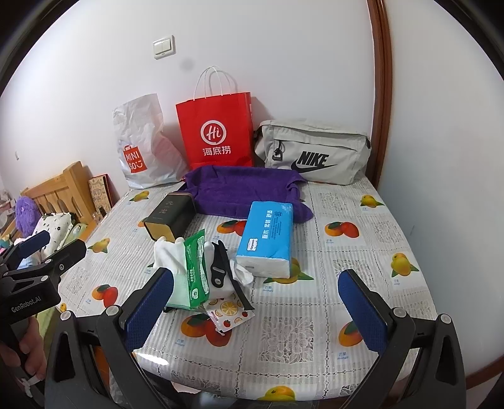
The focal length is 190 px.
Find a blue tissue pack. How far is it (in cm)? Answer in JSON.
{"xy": [263, 252], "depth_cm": 31.1}
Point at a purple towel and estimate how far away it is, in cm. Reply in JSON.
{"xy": [221, 191], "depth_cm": 57.2}
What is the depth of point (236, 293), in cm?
28.3
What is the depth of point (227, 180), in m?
0.625
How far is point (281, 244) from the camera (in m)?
0.321
